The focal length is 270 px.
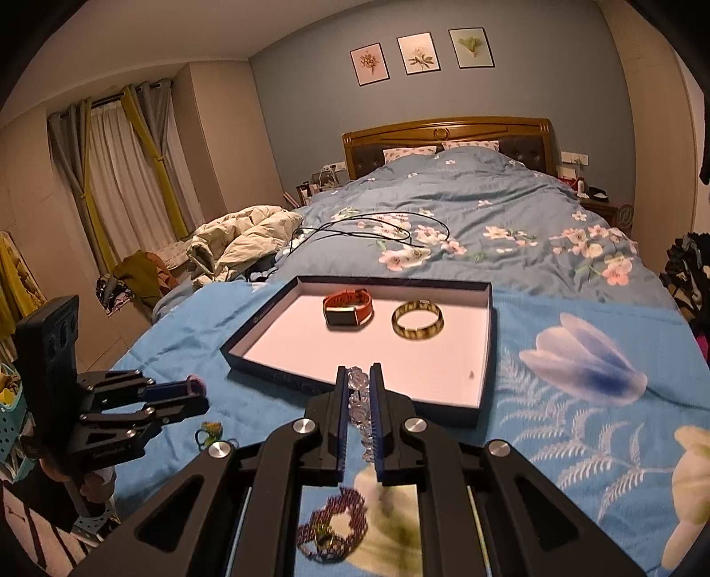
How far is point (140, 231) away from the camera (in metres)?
1.854

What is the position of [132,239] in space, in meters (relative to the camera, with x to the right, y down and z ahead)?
(-2.040, -0.617, 1.802)

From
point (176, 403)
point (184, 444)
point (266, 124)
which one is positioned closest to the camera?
point (176, 403)

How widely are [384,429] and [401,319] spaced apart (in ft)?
0.870

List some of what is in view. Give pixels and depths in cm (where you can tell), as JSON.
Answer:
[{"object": "purple bead bracelet", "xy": [330, 528]}, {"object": "green-stone ring", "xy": [209, 430]}, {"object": "orange-strapped watch", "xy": [347, 308]}, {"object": "yellow-green bangle", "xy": [417, 326]}, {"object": "black cable", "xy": [377, 231]}, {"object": "dark tray", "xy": [451, 377], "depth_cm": 24.5}]

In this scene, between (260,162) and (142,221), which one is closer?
(142,221)

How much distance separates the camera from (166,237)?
2111 millimetres

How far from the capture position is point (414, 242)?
2.514 ft

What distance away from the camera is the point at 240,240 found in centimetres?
90.5

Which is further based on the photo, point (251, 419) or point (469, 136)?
point (469, 136)

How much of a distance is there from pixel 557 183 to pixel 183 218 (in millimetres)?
3001

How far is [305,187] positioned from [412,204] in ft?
5.891

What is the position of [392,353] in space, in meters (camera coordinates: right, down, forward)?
(0.039, 0.050, 0.290)

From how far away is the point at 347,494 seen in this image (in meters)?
0.171

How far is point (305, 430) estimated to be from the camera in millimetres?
72

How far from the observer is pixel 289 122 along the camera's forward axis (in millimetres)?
2318

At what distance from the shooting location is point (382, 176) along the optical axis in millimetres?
1817

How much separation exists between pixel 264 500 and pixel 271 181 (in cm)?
316.8
